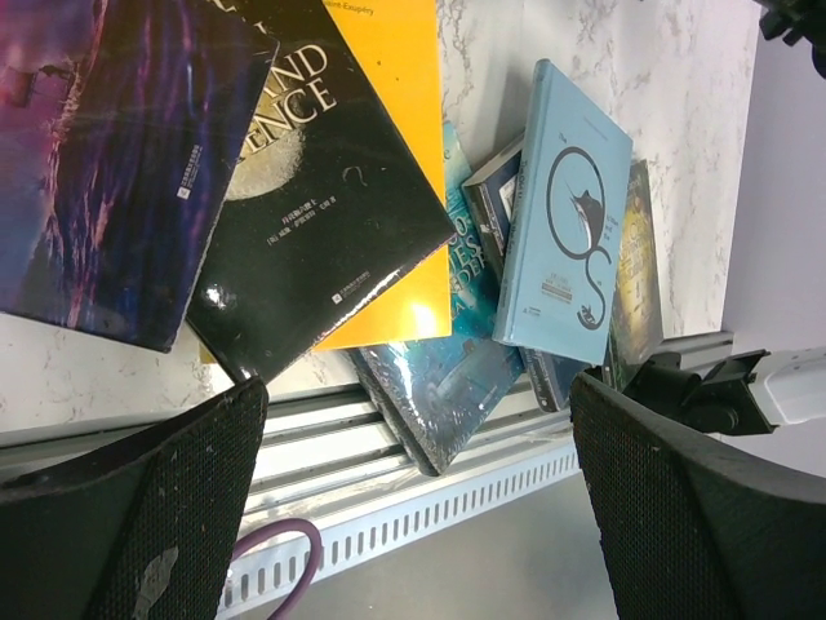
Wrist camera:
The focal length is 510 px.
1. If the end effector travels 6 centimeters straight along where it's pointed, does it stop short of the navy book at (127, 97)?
yes
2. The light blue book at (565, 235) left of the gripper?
no
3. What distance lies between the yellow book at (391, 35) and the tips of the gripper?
Approximately 23.8 centimeters.
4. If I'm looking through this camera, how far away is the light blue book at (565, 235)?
Close to 40.5 centimeters.
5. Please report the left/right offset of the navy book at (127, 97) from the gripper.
Around 12.0 centimeters left.
